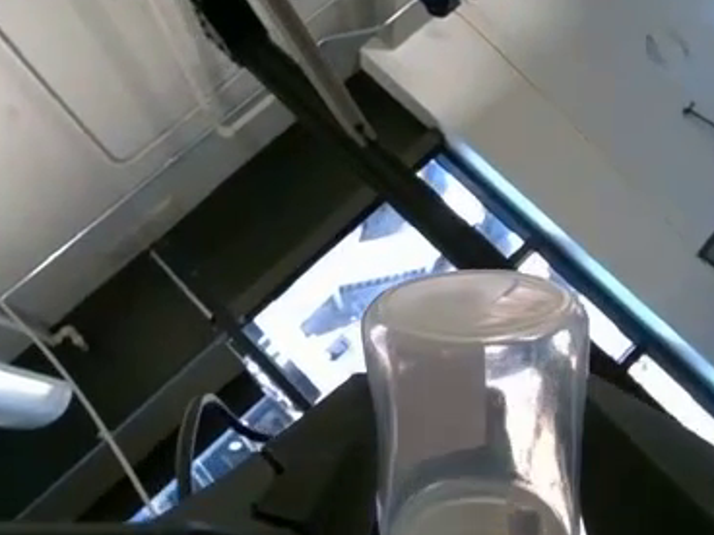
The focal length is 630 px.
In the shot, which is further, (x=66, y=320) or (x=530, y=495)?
(x=66, y=320)

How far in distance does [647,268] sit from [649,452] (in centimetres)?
350.9

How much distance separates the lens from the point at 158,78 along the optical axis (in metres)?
3.151

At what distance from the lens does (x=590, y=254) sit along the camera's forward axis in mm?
3308

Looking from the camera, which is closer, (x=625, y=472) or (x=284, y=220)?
(x=625, y=472)

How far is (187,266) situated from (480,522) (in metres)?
3.781

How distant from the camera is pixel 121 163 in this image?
3.328 m

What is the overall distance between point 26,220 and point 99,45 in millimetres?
937

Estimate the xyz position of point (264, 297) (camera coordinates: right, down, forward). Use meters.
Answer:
(-0.517, 0.175, 3.622)

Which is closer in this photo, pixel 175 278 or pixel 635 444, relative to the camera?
pixel 635 444

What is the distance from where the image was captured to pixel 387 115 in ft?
12.682

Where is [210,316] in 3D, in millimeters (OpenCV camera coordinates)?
(-817, 282, 3591)

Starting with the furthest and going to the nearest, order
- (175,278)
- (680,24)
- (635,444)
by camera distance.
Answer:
1. (175,278)
2. (680,24)
3. (635,444)

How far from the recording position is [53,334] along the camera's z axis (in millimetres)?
3690

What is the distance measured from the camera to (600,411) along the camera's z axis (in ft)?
0.292

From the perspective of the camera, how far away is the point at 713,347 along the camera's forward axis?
310.7 centimetres

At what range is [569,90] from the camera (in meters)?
3.422

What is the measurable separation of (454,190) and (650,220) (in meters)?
1.131

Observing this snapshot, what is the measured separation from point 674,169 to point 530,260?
2.983ft

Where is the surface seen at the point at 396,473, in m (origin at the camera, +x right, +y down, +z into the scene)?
(0.006, 0.031, 0.093)

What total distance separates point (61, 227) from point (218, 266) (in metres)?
0.827

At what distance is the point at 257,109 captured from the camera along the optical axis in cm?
367.8

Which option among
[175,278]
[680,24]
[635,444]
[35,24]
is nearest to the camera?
[635,444]
